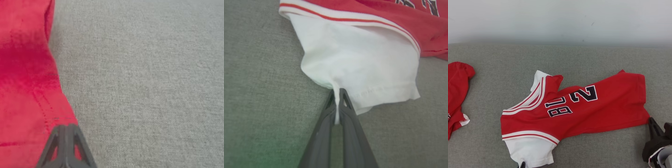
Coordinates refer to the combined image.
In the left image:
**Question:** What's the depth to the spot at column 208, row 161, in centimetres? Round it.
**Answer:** 12 cm

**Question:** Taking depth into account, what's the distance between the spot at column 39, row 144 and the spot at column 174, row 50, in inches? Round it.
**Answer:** 5 in

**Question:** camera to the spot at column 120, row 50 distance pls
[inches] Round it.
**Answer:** 7 in

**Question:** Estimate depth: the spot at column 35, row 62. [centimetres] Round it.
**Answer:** 13 cm

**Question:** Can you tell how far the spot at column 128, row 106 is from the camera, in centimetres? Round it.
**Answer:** 14 cm

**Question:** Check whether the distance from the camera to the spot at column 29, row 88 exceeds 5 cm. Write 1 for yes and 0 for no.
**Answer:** 1

